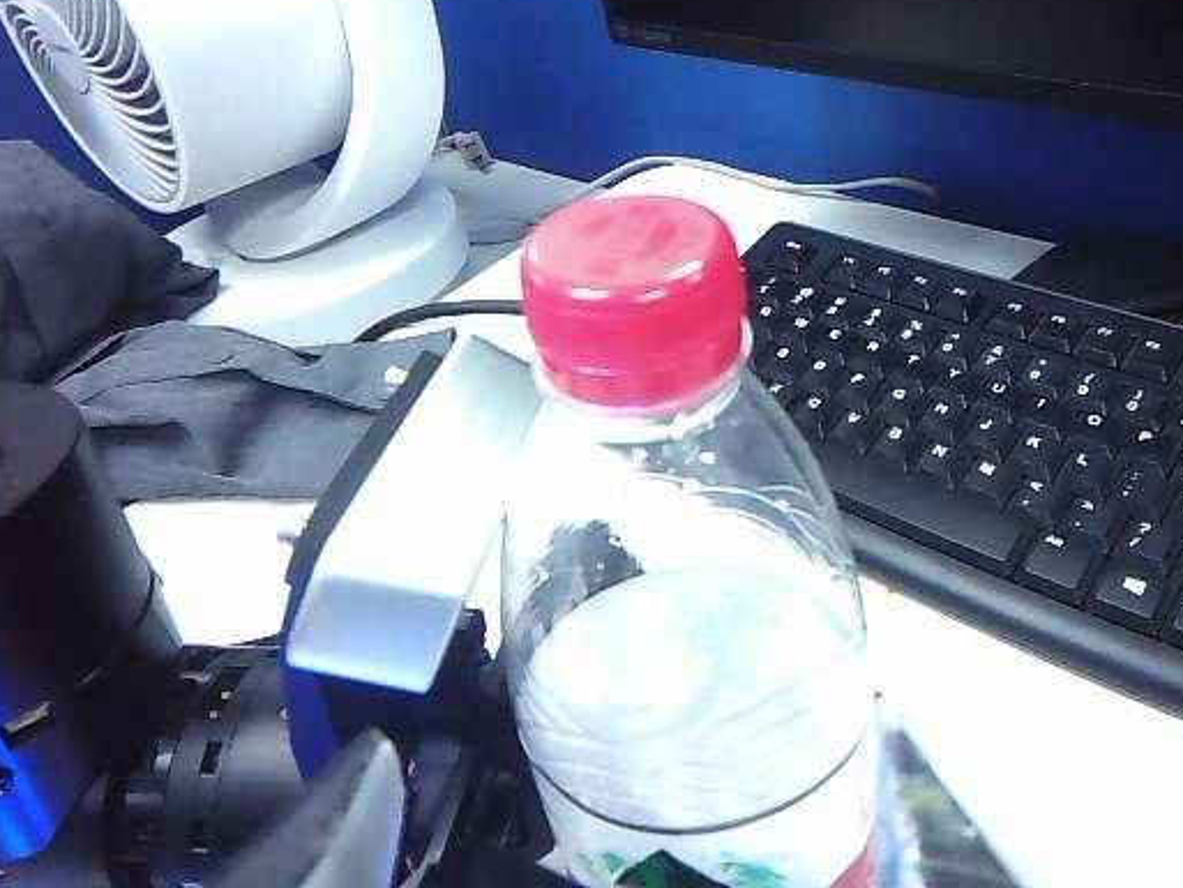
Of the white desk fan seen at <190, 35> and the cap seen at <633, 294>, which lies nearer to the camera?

the cap

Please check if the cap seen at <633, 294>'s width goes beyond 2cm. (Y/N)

Y

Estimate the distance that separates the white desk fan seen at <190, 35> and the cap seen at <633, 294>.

42.0cm

